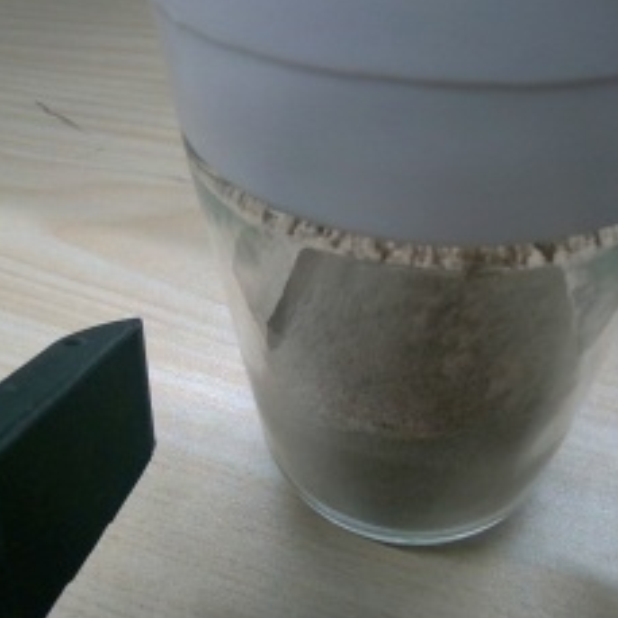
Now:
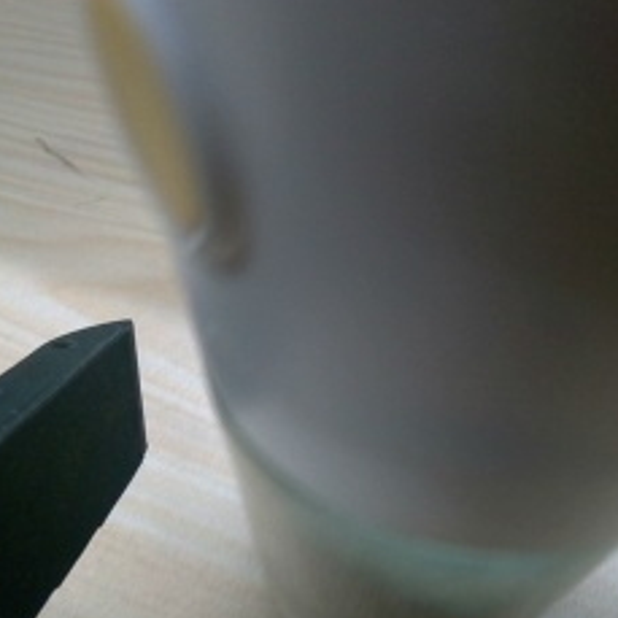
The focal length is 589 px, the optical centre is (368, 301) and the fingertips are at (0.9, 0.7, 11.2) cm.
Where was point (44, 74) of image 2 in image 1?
[42, 46]
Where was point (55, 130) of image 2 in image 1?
[53, 94]
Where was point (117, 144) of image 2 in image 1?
[115, 102]
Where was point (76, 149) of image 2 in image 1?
[75, 109]
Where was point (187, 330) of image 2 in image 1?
[190, 257]
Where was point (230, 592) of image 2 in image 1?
[254, 487]
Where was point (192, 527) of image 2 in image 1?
[211, 433]
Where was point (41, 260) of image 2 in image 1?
[44, 206]
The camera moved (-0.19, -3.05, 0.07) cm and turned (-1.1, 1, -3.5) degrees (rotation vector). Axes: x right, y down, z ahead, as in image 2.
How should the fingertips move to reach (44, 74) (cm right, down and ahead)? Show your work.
In image 1: (42, 46)
Lens distortion: small
Without the rotation = (42, 46) rotated by (1.1, -1, 3.5) degrees = (42, 10)
Disparity in y = 10 - 74 = -64 px
Pixels from centre = 10 - 301 = -291 px
Depth = (focal length × move down - pixels from centre × move ahead) / disparity = (589 × (-3.05) - (-291) × 0.07) / (-64) = (-1796.45 - (-20.37)) / (-64) = -1776.08 / (-64) = 27.8 cm
Right of the camera ≈ -15.5 cm
Down from the camera ≈ -10.9 cm
Offset = (right, down, depth) - fingertips = (-15.5, -10.9, 27.8) - (0.9, 0.7, 11.2) = (-16.4, -11.6, 16.6) cm
If I closed now, would that point be between the fingertips? no
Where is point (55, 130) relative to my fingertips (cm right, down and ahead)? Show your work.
In image 1: (53, 94)
Lens distortion: small
Without the rotation = (53, 94) rotated by (1.1, -1, 3.5) degrees = (51, 60)
Disparity in y = 60 - 130 = -70 px
Pixels from centre = 60 - 301 = -241 px
Depth = (focal length × move down - pixels from centre × move ahead) / disparity = (589 × (-3.05) - (-241) × 0.07) / (-70) = (-1796.45 - (-16.87)) / (-70) = -1779.58 / (-70) = 25.4 cm
Right of the camera = (x - centre x) × depth / focal length = (55 - 368) × 25.4 / 589 = -13.5 cm
Down from the camera = (y - centre y) × depth / focal length = (130 - 301) × 25.4 / 589 = -7.4 cm
Offset = (right, down, depth) - fingertips = (-13.5, -7.4, 25.4) - (0.9, 0.7, 11.2) = (-14.4, -8.1, 14.2) cm
If I closed now, would that point be between the fingertips? no
